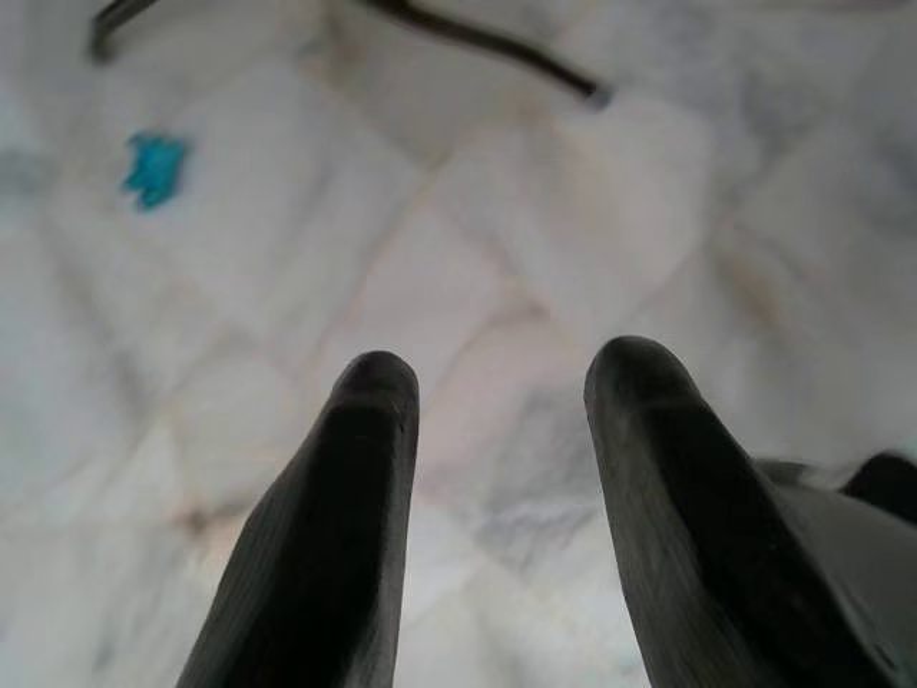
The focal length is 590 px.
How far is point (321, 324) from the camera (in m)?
0.720
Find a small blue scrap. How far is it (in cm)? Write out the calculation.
Position in the image: (161, 154)
Edge pixels: (151, 208), (160, 134)
Apparent size = sqrt((160 - 151)^2 + (208 - 134)^2) = 75 px
Actual size: about 10.5 cm
Depth = focal length * actual size / apparent size = 590 * 10.5 / 75 = 82.6 cm
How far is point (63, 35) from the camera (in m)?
0.834
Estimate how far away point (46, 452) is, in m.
0.807
